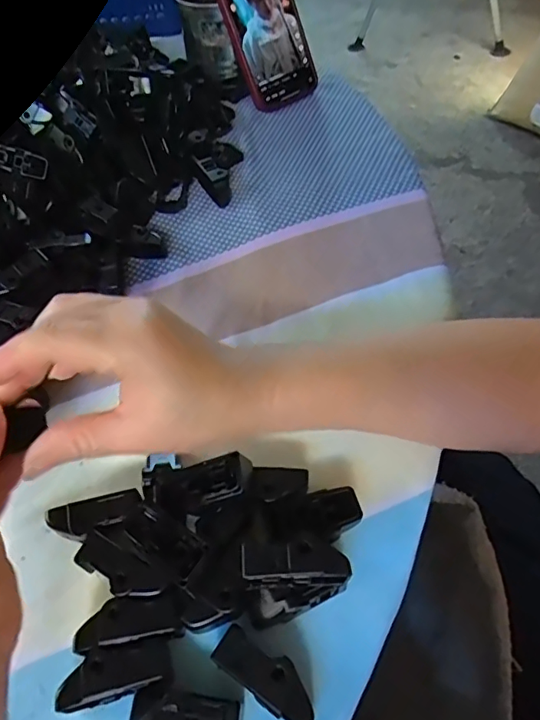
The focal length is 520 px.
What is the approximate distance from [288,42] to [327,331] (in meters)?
0.351

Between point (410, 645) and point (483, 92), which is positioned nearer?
point (410, 645)

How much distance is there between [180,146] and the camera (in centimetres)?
46.9

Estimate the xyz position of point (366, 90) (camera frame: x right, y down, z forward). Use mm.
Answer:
(425, -1192, 2307)

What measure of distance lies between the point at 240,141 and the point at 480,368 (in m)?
0.345

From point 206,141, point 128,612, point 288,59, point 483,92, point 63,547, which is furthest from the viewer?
point 483,92

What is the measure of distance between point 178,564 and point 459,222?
1.601 m

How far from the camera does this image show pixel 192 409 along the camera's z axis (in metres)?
0.234

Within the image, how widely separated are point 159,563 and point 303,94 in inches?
19.54

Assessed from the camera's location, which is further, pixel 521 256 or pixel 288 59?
pixel 521 256

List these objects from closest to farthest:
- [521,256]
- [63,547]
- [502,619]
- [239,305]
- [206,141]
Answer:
1. [63,547]
2. [239,305]
3. [502,619]
4. [206,141]
5. [521,256]

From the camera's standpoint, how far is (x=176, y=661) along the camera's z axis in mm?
250

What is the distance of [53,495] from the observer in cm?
29.3

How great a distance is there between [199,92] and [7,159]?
204 millimetres

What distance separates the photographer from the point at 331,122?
515mm

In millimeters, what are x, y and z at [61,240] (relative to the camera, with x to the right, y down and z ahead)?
(-155, -89, 380)

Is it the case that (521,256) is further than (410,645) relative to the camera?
Yes

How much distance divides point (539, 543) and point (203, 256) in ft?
1.345

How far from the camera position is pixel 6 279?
352mm

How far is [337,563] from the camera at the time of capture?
0.239 meters

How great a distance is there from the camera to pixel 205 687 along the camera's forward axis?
0.245 metres

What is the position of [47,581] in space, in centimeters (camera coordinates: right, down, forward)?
(-11.5, 11.4, 27.1)

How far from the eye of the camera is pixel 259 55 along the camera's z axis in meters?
0.511
